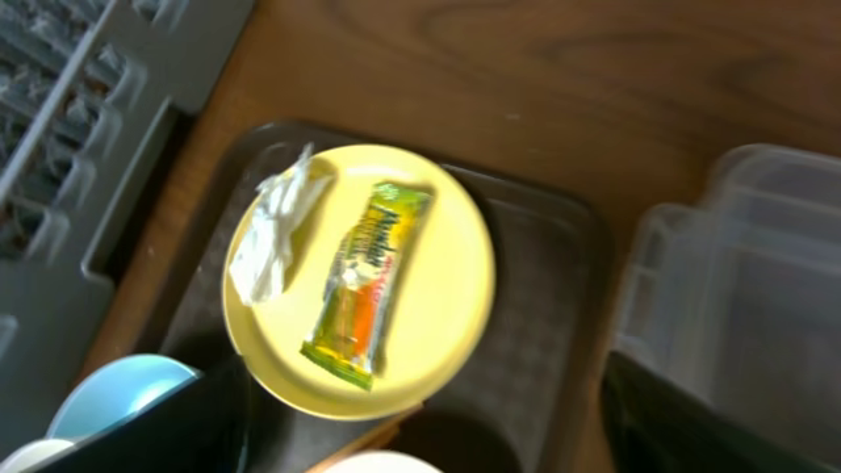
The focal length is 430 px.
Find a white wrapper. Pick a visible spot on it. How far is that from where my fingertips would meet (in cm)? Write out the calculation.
Where the fingertips would meet: at (415, 391), depth ≈ 9.5 cm
White wrapper: at (291, 192), depth ≈ 28.8 cm
Forward = object depth − fingertip depth = 28.8 − 9.5 = 19.3 cm
Right of the fingertips ≈ -8.5 cm
Down from the fingertips ≈ -6.3 cm
Total distance = √(forward² + right² + down²) = √(19.3² + (-8.5)² + (-6.3)²) = 22.0 cm
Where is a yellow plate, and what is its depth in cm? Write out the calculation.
Position in the image: (444, 291)
Edge pixels: (281, 398), (452, 179)
Size in pixels = √((452 − 281)² + (398 − 179)²) = 278 px
Real size ≈ 18.4 cm
Distance = focal length × real size / size in pixels = 430 × 18.4 / 278 = 28.5 cm
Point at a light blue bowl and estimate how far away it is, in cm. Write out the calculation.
Position in the image: (133, 381)
Edge pixels: (48, 431), (172, 360)
Size in pixels = √((172 − 48)² + (431 − 360)²) = 143 px
Real size ≈ 8.4 cm
Distance = focal length × real size / size in pixels = 430 × 8.4 / 143 = 25.3 cm
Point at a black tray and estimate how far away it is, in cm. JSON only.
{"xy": [518, 386], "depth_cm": 27.1}
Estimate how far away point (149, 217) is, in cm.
34.7
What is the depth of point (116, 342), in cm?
31.9
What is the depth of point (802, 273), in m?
0.242
